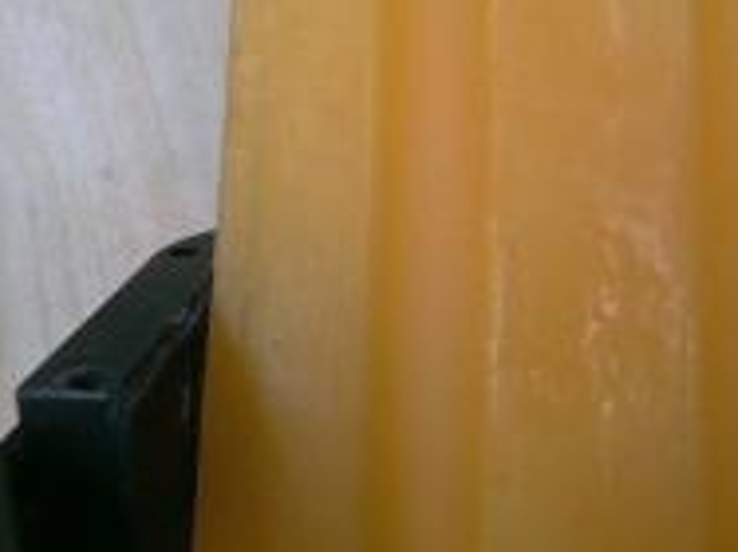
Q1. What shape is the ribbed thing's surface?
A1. It has long, straight ridges and grooves running up and down.

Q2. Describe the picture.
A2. A close-up of an orange, ribbed object with a shiny patch, beside a black part with small holes, with a pale wood-grain surface behind.

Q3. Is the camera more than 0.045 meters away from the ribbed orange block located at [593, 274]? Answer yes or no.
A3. yes

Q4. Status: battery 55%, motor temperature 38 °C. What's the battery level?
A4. 55%

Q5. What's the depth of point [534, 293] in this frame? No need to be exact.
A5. 0.07 meters

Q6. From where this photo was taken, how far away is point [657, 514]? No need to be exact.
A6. 0.07 meters

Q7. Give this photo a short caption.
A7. Orange ribbed object up close

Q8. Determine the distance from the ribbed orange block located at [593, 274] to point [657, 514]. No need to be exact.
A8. 0.02 meters

